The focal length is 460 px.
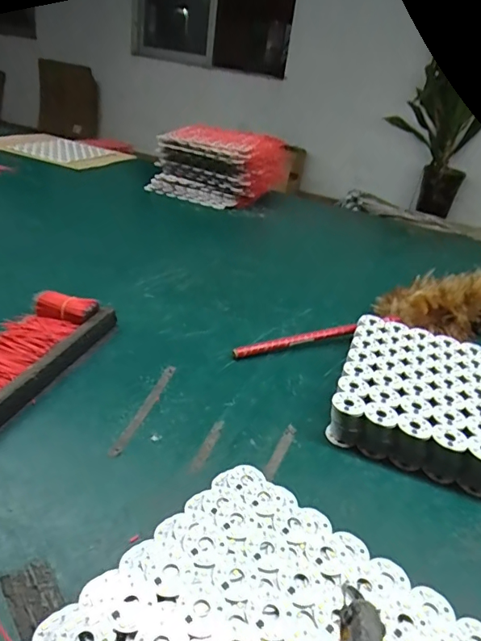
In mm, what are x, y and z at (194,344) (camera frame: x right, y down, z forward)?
(-56, 29, 567)

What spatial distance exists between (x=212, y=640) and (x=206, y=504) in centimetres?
9.6

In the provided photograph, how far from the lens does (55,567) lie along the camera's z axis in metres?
0.307

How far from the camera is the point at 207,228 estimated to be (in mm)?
1023

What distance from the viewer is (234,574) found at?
308 mm

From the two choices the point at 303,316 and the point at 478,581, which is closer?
the point at 478,581

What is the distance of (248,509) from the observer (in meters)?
0.353

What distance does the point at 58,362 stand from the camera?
1.576ft

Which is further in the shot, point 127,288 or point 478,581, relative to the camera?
point 127,288

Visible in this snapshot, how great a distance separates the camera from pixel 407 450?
425mm

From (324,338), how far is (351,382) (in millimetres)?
136

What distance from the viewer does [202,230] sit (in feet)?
3.328

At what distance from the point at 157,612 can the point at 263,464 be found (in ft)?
0.512

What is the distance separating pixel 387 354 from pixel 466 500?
0.572 ft

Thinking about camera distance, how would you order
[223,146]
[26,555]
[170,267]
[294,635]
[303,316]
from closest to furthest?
[294,635] → [26,555] → [303,316] → [170,267] → [223,146]

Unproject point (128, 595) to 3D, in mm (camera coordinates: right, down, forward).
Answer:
(-70, 172, 287)

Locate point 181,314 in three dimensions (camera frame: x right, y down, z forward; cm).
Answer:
(-8.1, -0.8, 62.6)

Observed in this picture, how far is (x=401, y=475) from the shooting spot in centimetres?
41.7

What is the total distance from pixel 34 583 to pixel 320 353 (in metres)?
0.387

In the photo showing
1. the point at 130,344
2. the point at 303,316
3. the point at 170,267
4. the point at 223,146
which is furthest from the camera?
the point at 223,146

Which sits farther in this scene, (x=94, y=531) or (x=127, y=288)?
(x=127, y=288)

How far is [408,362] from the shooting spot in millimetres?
520

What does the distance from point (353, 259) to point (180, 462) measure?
603 millimetres
